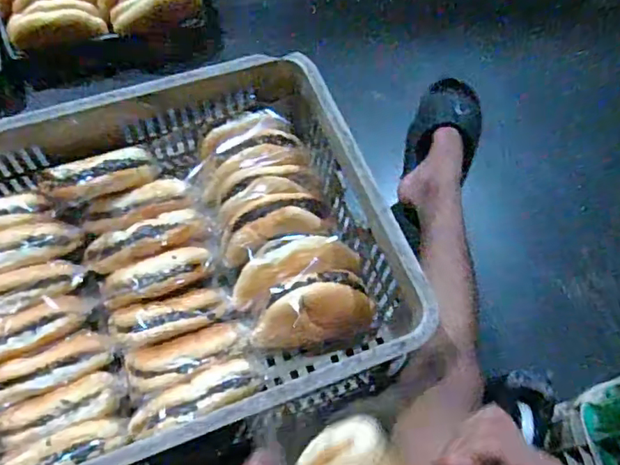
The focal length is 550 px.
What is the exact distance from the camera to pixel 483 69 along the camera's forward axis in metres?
0.928

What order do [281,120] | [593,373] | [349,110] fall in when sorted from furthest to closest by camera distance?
1. [349,110]
2. [593,373]
3. [281,120]

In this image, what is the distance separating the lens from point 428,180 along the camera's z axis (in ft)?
2.935

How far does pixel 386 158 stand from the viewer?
1.059m

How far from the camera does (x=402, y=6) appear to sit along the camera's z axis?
39.36 inches

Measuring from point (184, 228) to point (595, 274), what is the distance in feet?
2.257

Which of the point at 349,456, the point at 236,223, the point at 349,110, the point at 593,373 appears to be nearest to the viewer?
the point at 349,456

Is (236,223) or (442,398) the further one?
(236,223)

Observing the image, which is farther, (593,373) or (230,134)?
(593,373)

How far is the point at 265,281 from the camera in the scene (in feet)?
2.207

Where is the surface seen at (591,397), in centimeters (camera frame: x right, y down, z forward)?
(35.9, 21.1, 70.0)

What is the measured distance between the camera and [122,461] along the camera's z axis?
1.636 ft

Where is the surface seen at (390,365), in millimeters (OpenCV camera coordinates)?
(96, 159, 657)

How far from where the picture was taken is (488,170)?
99.1 cm

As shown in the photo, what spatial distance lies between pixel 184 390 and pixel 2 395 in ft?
0.633

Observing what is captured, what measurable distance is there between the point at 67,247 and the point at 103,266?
0.054m

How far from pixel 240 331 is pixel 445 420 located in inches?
10.10

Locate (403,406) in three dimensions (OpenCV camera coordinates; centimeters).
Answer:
(10.8, 20.0, 63.2)

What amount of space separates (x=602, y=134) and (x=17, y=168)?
2.837ft

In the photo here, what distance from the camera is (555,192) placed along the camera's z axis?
93.0cm

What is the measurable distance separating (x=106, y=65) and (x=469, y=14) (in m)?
0.657

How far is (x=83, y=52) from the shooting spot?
100.7 centimetres
